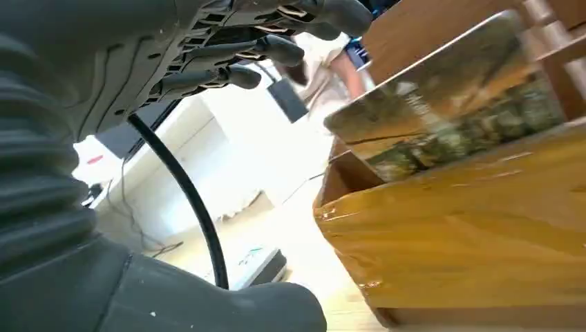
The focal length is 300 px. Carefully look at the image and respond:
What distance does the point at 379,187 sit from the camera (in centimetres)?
10.9

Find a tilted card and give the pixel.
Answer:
[449, 117]

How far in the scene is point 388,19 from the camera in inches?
7.87
